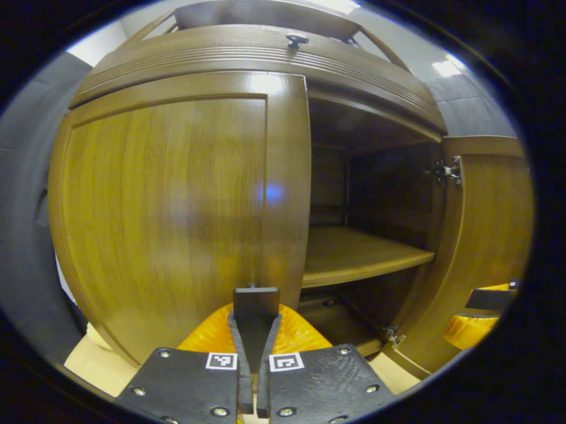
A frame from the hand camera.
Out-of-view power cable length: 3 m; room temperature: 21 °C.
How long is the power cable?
The power cable is 3 m long.

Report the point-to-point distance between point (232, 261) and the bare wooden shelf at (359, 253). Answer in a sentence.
That's roughly 232 mm.

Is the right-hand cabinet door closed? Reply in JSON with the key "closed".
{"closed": false}

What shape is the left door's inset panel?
Roughly rectangular

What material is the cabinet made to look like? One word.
Wood

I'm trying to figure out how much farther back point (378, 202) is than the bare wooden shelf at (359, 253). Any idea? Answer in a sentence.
Depth difference is 167 mm.

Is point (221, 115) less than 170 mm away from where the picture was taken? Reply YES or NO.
YES

